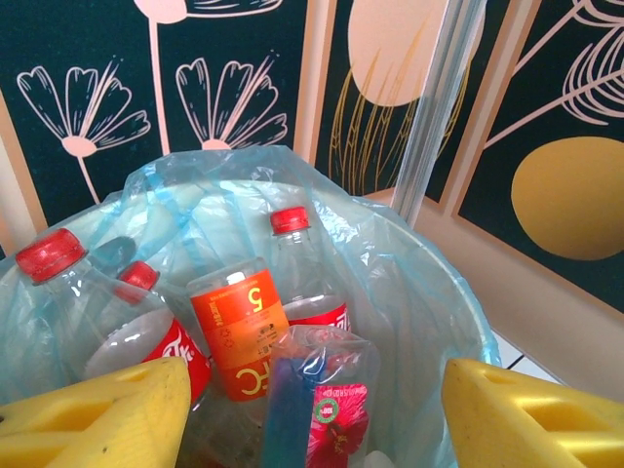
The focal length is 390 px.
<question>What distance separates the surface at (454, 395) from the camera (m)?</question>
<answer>Approximately 0.087m.</answer>
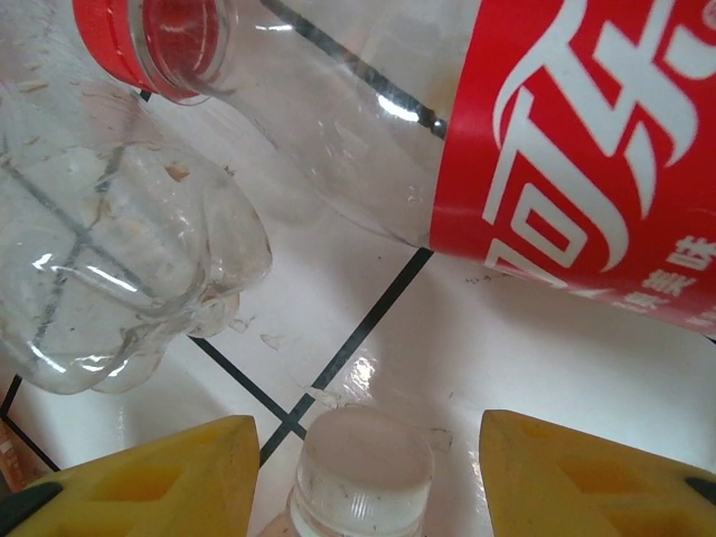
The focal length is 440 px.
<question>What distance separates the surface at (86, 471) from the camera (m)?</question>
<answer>Approximately 0.067m.</answer>
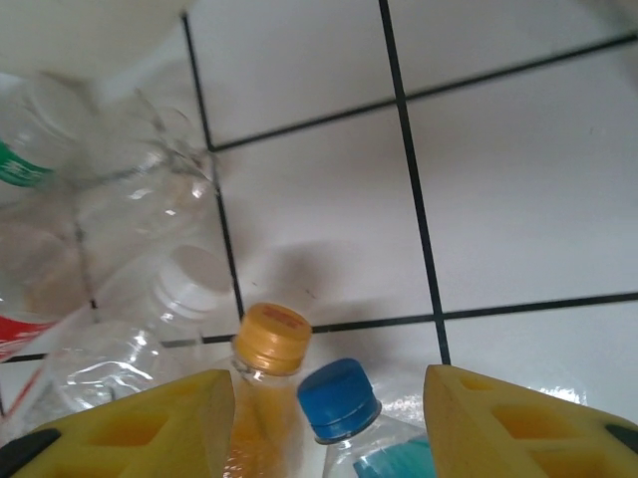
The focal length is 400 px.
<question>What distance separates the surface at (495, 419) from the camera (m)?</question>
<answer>Approximately 0.065m.</answer>
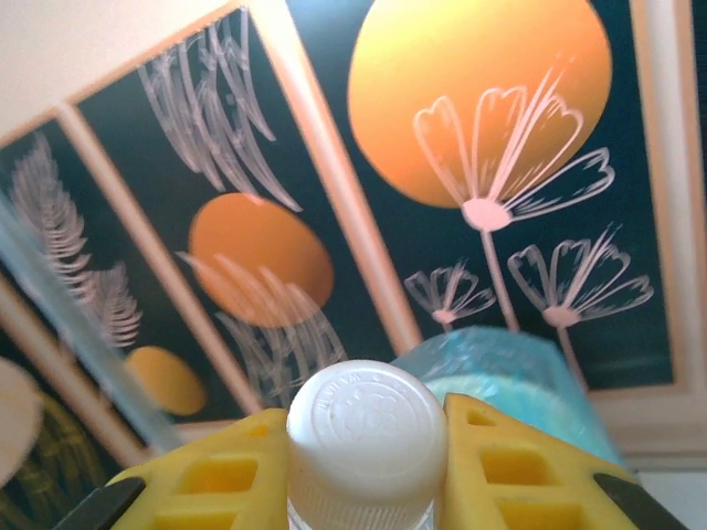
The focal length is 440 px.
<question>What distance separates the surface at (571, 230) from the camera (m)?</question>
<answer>Approximately 0.500m.</answer>
